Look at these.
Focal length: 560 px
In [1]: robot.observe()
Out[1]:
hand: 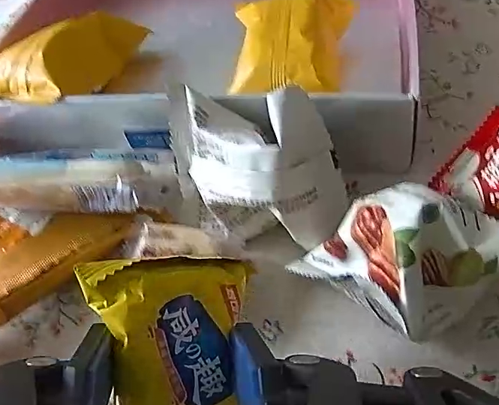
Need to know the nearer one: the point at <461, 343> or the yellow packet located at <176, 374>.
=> the yellow packet located at <176, 374>
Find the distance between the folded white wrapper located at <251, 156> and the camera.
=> 20.8 cm
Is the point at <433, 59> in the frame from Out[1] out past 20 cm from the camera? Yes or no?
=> yes
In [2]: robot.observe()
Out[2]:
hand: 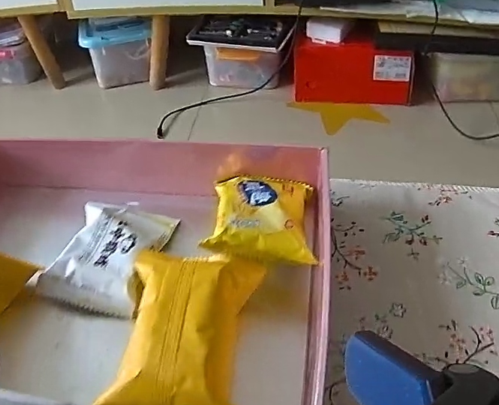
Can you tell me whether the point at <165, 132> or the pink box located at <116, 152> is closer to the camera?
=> the pink box located at <116, 152>
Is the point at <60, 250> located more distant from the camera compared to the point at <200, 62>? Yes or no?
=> no
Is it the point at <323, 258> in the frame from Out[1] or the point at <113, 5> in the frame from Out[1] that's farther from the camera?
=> the point at <113, 5> in the frame from Out[1]
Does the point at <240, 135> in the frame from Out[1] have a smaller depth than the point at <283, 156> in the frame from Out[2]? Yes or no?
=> yes
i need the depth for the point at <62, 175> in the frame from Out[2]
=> 38.2 cm
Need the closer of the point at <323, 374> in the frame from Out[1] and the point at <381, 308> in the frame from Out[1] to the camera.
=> the point at <323, 374> in the frame from Out[1]
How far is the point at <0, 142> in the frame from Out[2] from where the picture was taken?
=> 36.8 cm
